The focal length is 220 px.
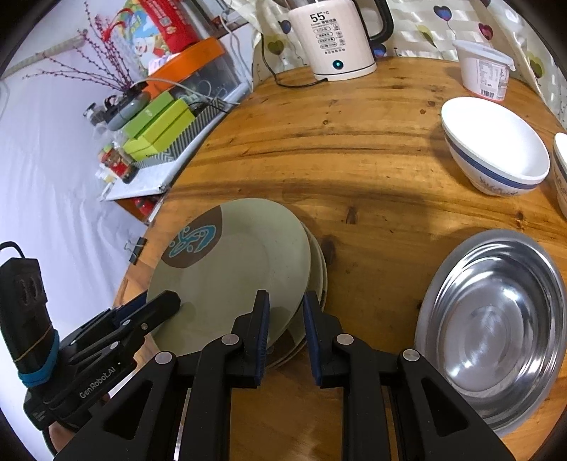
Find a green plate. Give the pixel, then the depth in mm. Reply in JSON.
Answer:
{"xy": [241, 270], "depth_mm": 174}

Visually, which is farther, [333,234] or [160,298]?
[333,234]

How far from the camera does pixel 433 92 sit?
225mm

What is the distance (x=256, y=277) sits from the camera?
0.537 ft

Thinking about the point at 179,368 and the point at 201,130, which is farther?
the point at 201,130

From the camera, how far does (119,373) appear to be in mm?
82

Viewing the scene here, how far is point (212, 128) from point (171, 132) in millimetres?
110

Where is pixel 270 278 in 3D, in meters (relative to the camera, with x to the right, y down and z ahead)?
(-0.009, 0.027, 0.155)

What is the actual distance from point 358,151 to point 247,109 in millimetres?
325

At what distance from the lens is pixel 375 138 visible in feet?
0.73

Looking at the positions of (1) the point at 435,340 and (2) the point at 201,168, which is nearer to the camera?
(1) the point at 435,340

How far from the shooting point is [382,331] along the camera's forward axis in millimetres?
131

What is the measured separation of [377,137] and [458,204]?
127 mm

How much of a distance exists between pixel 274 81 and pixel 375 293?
1.894 ft

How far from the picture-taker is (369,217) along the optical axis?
0.18 metres

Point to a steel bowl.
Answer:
[496, 319]

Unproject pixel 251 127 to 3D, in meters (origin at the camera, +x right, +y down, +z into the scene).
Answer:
(-0.058, -0.207, 0.356)

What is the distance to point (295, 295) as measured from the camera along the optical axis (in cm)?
13.5

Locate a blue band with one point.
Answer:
[485, 175]

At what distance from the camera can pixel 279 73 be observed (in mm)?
510
